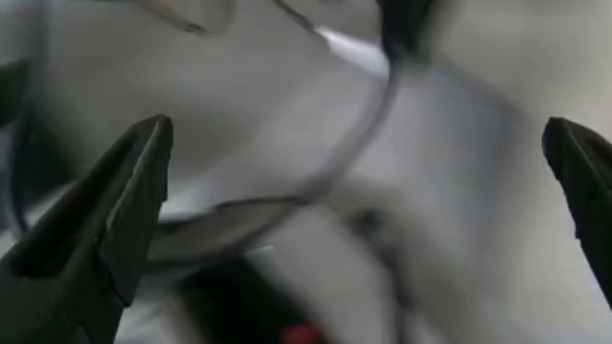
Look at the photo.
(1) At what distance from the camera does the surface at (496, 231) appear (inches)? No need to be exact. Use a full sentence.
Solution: In this image, the depth of the surface at (496, 231) is roughly 32 in.
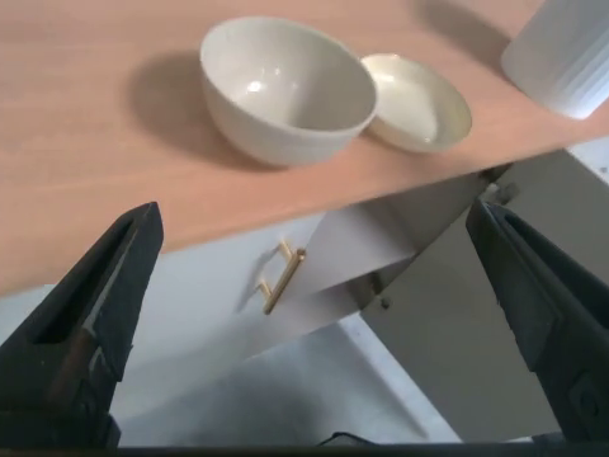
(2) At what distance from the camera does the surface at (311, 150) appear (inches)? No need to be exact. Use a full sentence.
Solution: In this image, the depth of the surface at (311, 150) is roughly 13 in.
